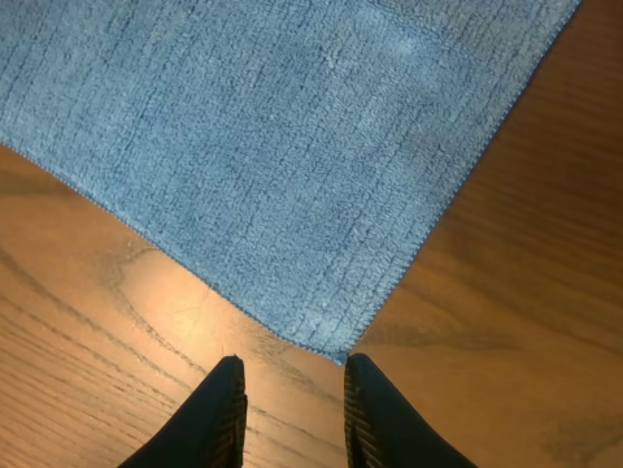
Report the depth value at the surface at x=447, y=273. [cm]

~19.3 centimetres

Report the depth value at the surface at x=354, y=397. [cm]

~8.5 centimetres

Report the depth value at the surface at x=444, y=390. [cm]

~19.7 centimetres

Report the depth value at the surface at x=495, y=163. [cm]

~18.7 centimetres

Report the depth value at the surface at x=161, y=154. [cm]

~21.0 centimetres

